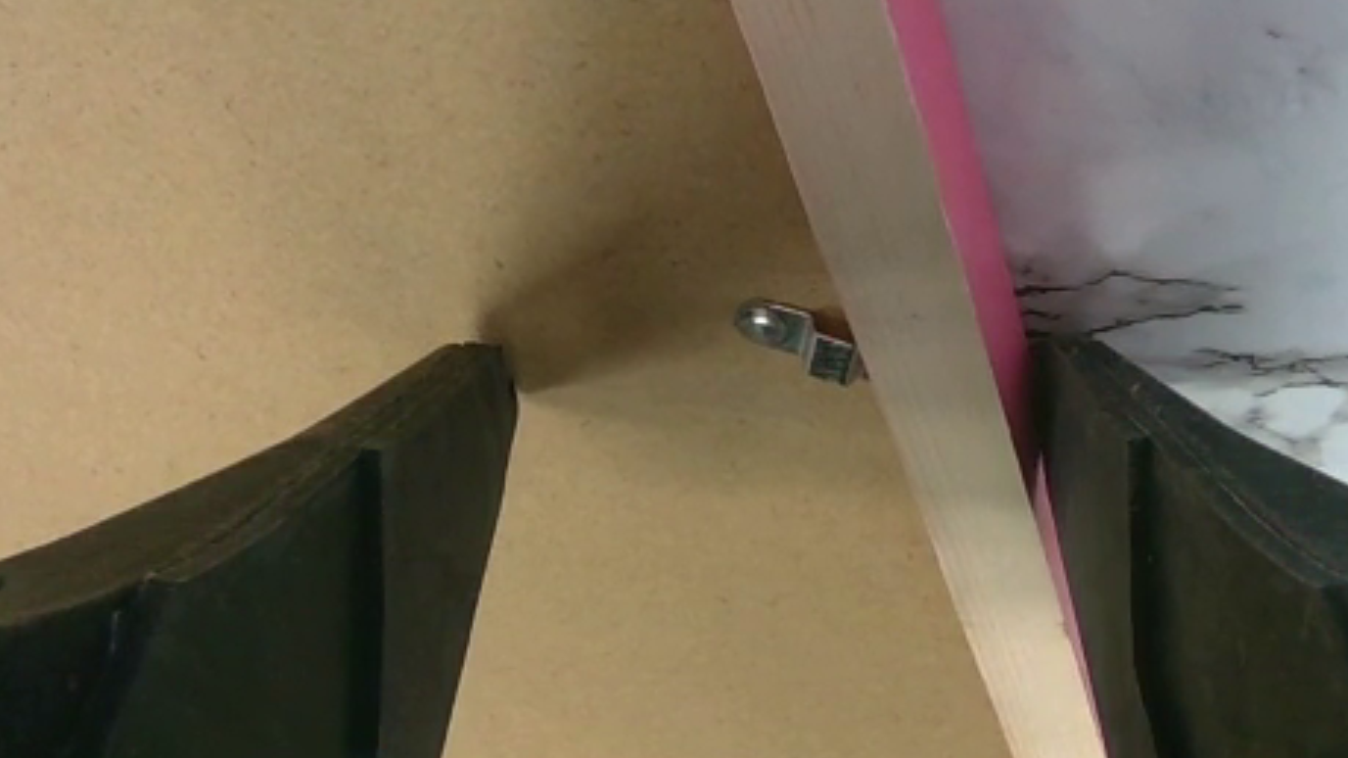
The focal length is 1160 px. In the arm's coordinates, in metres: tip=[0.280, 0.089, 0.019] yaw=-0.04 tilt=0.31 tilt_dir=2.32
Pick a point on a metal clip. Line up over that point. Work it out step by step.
Metal clip: pixel (788, 327)
Where the gripper would land: (774, 358)
Error right in the picture ~ 0.003 m
Error up in the picture ~ 0.006 m
Picture right, in the arm's axes = (cos(yaw), sin(yaw)) = (cos(-0.04), sin(-0.04)) = (0.999, -0.040)
Picture up, in the arm's axes = (-sin(yaw), cos(yaw)) = (0.040, 0.999)
Move = error right * picture right + error up * picture up = 0.003 * (0.999, -0.040) + 0.006 * (0.040, 0.999) = (0.003, 0.006) m
New position = tip + move = (0.280, 0.089) + (0.003, 0.006) = (0.283, 0.095) m
Distance to move = sqrt(0.003**2 + 0.006**2) = 0.007 m
Lined up before the move (within 0.02 m)? 0.007 < 0.02, so yes
